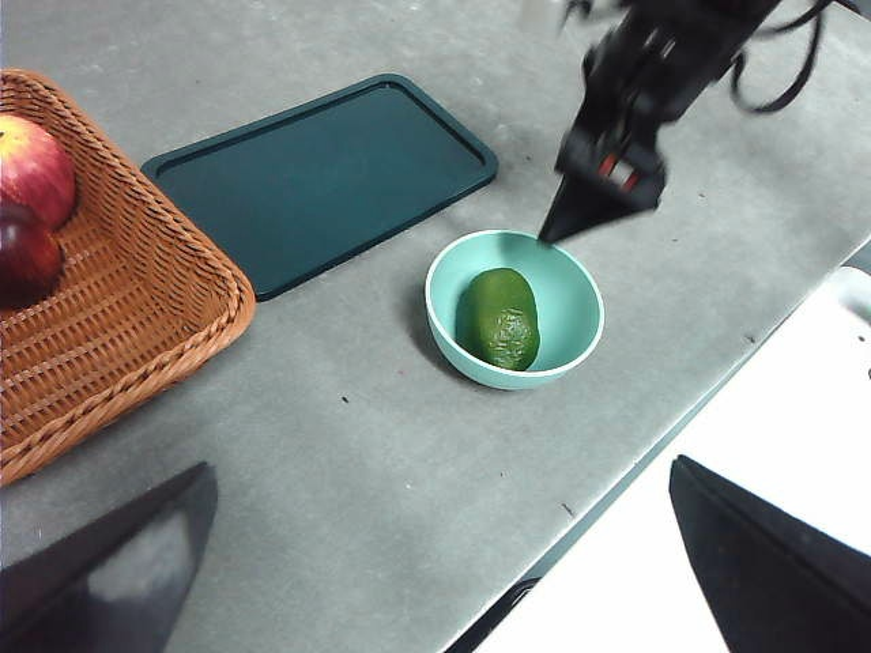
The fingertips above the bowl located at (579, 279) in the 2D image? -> no
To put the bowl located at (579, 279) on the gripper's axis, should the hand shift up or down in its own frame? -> down
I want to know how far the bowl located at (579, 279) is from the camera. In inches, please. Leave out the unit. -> 17.3
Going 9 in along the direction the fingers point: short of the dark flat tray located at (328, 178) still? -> yes
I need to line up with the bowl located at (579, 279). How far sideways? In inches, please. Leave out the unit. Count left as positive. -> -3.7
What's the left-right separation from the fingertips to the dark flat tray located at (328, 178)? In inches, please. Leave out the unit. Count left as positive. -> 3.9
